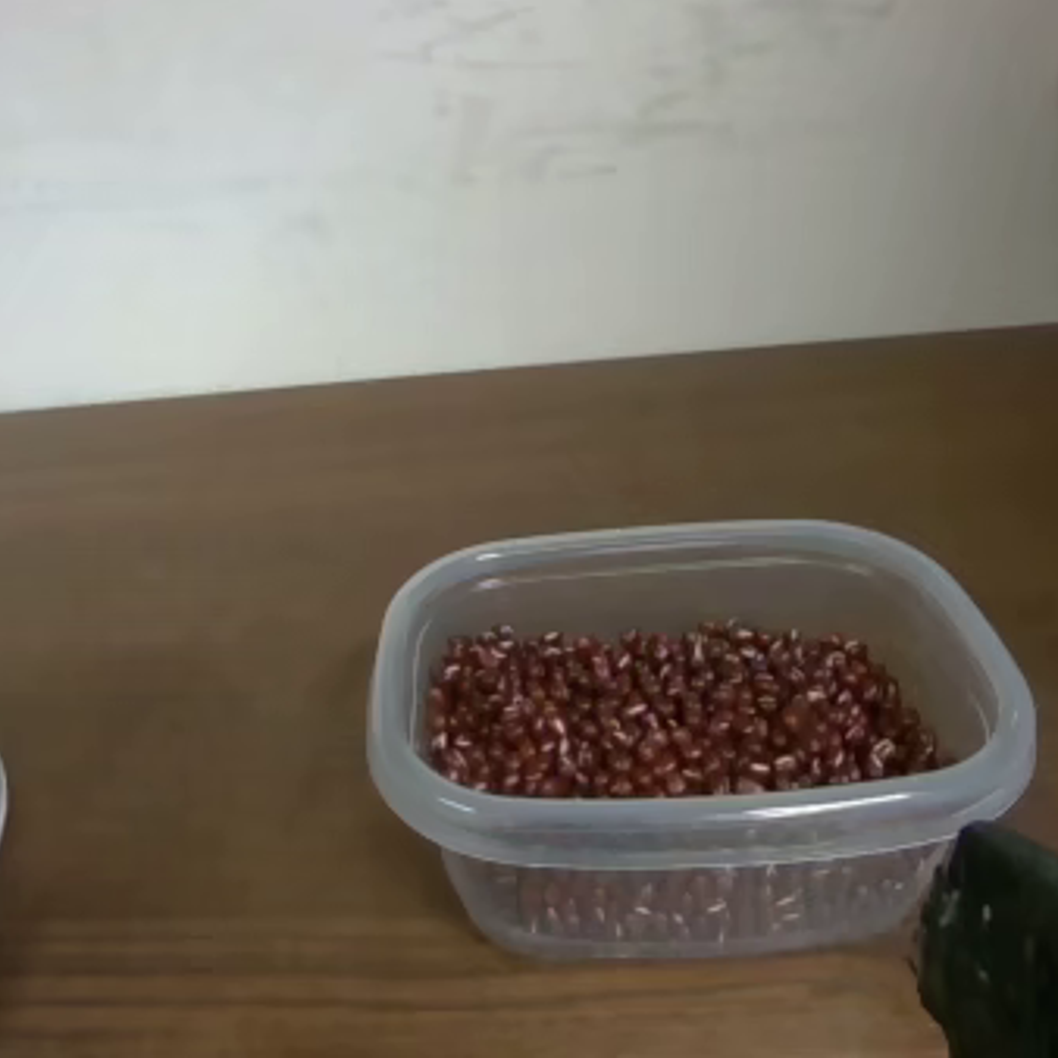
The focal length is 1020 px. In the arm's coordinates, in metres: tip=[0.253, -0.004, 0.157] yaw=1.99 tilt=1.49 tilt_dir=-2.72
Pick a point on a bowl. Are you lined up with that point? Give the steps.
Bowl: pixel (712, 874)
Where the gripper would land if lowered vertically: below the image
Error right in the image ≈ 0.046 m
Error up in the image ≈ 0.097 m
Image right, in the arm's axes = (cos(yaw), sin(yaw)) = (cos(1.99), sin(1.99)) = (-0.407, 0.913)
Image up, in the arm's axes = (-sin(yaw), cos(yaw)) = (-0.913, -0.407)
Move = error right × image right + error up × image up = 0.046 × (-0.407, 0.913) + 0.097 × (-0.913, -0.407) = (-0.107, 0.003) m
New position = tip + move = (0.253, -0.004) + (-0.107, 0.003) = (0.146, -0.001) m
Length of the move = √((-0.107)² + 0.003²) = 0.107 m
Lined up (within 0.02 m)? 0.107 ≥ 0.02, so no
